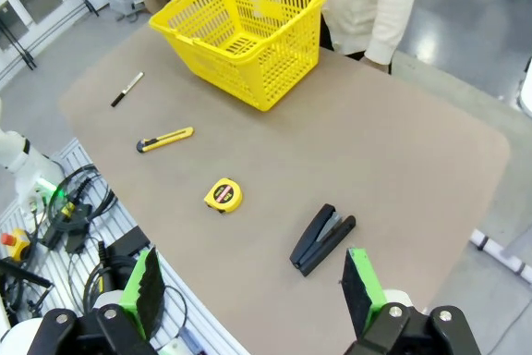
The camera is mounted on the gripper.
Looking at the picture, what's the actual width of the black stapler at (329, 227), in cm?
about 5.3 centimetres

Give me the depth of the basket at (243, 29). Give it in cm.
about 88.8 centimetres

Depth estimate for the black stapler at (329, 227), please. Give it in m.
about 0.513 metres

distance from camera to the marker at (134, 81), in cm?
about 93.1 centimetres

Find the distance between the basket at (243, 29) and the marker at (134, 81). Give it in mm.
about 350 millimetres

